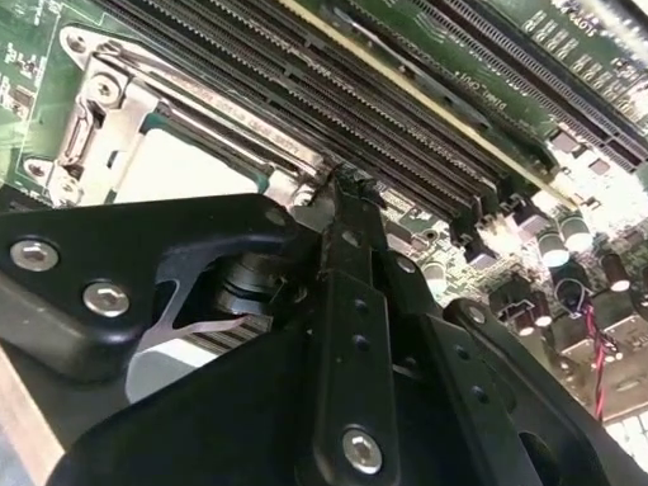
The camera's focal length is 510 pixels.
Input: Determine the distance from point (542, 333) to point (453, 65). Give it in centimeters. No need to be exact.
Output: The distance is about 12 centimeters.
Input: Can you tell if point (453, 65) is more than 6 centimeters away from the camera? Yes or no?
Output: Yes
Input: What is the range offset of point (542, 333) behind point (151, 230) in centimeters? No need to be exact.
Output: Approximately 11 centimeters.
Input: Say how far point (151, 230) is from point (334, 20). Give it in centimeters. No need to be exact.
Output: Best guess: 7 centimeters.
